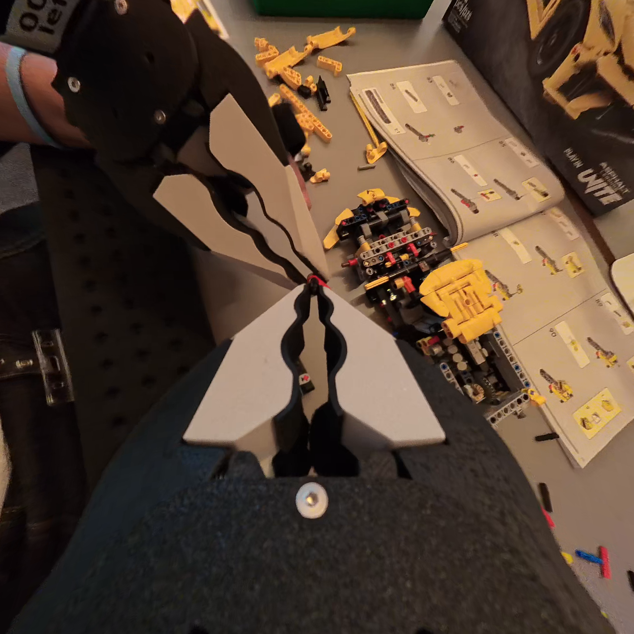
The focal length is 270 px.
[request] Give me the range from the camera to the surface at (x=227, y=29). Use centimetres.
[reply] 32.6 cm
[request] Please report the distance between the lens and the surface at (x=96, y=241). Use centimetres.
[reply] 21.3 cm
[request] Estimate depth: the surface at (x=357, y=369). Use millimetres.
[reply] 83 mm
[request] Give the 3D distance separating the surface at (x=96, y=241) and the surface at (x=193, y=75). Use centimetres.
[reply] 16.0 cm
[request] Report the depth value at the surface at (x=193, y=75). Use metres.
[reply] 0.121 m
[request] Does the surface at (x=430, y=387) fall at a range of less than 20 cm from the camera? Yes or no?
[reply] Yes
